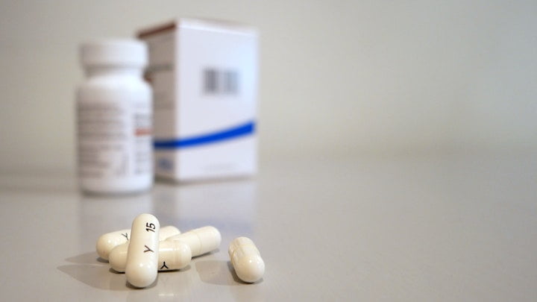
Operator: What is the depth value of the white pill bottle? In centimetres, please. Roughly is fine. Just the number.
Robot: 37
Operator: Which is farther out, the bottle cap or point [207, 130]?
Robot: point [207, 130]
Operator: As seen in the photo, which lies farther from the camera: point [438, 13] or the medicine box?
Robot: point [438, 13]
